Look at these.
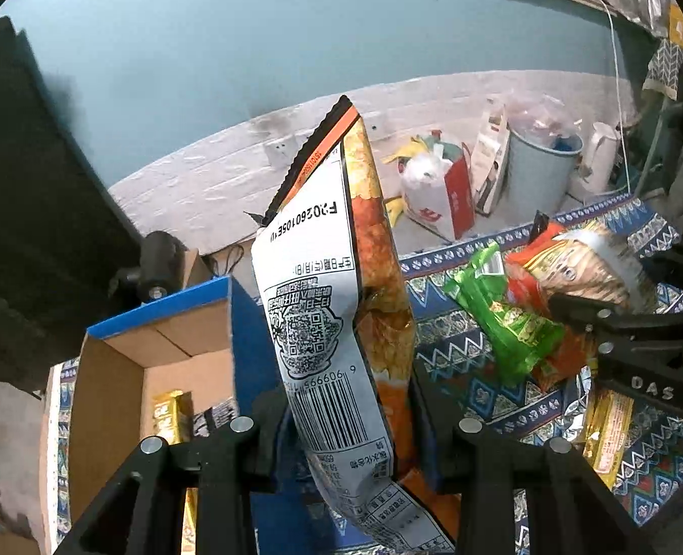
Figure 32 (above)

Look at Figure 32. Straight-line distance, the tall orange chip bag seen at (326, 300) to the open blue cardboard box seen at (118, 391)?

37.3 cm

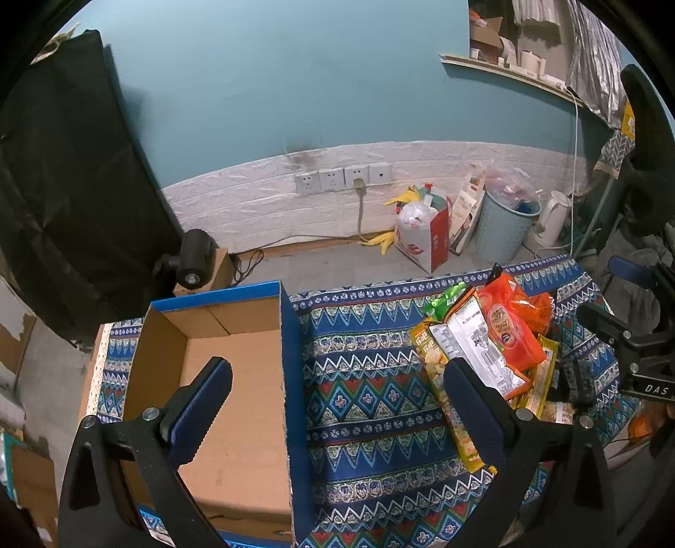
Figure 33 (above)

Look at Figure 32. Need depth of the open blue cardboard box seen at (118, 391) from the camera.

29.2 cm

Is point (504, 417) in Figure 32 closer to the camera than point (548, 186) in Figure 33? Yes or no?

yes

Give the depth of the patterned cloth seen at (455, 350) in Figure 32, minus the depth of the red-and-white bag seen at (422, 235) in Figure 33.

-47.2 cm

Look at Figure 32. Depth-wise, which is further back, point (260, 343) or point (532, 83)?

point (532, 83)

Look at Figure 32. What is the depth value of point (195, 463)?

6.3 cm

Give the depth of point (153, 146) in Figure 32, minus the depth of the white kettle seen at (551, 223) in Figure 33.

-16.8 cm

